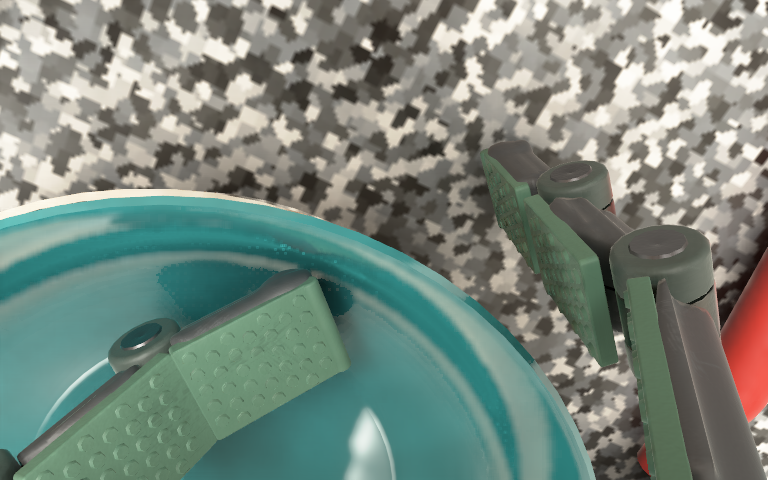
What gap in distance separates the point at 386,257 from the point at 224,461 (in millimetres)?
88

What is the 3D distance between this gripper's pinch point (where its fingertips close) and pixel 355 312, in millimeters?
18

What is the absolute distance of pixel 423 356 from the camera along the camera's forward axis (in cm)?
16.0

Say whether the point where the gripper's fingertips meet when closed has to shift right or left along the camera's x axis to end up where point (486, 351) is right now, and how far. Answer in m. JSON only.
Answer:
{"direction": "right", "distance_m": 0.030}

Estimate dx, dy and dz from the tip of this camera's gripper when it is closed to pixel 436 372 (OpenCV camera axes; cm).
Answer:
(2.1, 2.8, -0.9)

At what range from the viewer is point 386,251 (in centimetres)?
11.8

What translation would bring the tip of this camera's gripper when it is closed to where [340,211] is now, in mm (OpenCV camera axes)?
(-4, -14, 16)

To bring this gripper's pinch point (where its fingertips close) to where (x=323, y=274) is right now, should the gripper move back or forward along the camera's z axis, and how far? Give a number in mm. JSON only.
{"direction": "back", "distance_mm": 20}

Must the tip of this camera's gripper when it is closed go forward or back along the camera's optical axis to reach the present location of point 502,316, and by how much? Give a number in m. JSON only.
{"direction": "forward", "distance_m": 0.033}

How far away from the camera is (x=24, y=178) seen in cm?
17.7

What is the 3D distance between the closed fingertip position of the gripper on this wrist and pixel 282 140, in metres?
0.04

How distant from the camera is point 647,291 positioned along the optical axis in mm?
98

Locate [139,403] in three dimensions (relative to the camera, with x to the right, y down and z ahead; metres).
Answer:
(-0.047, 0.031, 0.123)

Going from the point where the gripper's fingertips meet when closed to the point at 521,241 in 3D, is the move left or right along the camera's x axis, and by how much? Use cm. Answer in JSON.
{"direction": "right", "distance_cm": 4.3}

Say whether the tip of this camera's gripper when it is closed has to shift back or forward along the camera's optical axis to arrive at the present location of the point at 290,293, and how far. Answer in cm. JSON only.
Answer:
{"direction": "back", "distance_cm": 3.3}

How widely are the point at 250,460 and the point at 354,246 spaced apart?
0.279ft

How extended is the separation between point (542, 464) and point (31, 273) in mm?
120

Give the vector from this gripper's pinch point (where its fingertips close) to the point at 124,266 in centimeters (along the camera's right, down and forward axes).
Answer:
(-5.1, 0.1, -2.4)

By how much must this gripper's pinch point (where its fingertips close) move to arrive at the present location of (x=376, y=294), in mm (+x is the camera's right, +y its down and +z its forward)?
(6, 8, -20)

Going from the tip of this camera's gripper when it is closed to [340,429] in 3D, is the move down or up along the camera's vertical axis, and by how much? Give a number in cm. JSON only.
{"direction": "down", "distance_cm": 4.6}
